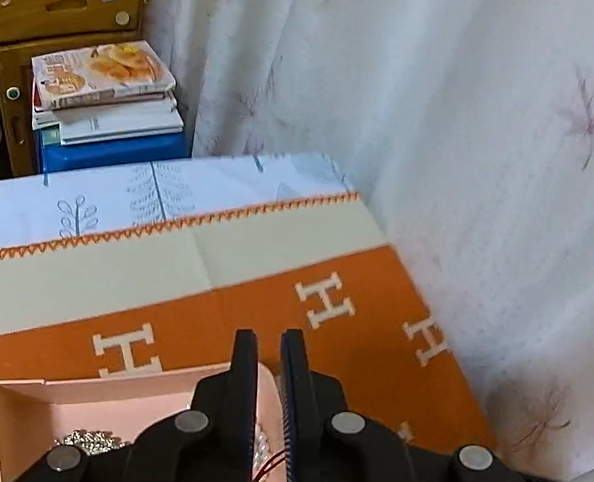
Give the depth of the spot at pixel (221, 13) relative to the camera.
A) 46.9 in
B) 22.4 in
B)

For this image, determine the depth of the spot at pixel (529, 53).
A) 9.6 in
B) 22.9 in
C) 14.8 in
A)

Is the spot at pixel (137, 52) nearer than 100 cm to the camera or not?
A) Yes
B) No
A)

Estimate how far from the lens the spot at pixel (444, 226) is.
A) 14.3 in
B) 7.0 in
A)

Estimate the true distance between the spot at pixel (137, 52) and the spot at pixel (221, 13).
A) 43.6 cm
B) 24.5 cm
B)

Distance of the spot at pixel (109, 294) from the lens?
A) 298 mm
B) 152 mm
A)

